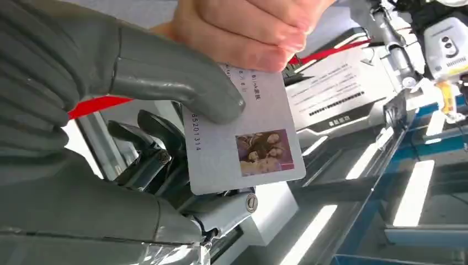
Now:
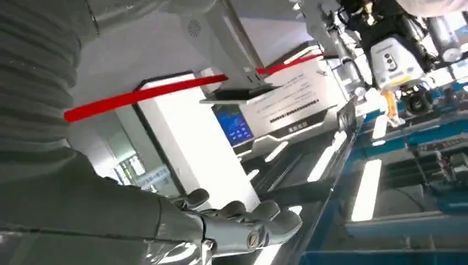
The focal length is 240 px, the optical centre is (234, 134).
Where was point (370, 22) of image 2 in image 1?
[424, 1]
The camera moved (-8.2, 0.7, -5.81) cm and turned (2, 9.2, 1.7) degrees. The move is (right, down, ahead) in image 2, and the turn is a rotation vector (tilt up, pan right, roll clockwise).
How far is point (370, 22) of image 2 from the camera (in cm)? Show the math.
In image 1: (424, 1)
Lens distortion: small
With the camera's turn undone = (424, 1) rotated by (-2, -9.2, -1.7) degrees = (362, 20)
Disparity in x = 362 − 370 = -8 px, too small to triangulate
Depth ≈ 172.8 cm
